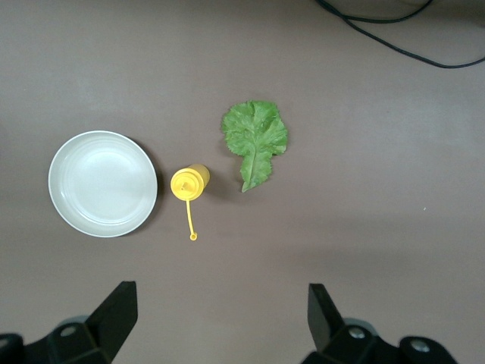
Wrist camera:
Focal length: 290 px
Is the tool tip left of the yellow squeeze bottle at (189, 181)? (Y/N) N
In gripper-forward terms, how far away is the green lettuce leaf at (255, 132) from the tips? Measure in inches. 15.3 in
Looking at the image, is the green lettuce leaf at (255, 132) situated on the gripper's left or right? right
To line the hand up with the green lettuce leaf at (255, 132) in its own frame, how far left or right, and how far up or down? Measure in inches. right: 1.3 in and up: 4.3 in
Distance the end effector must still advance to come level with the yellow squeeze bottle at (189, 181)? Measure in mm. 252 mm
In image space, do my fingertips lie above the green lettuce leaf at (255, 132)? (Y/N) N
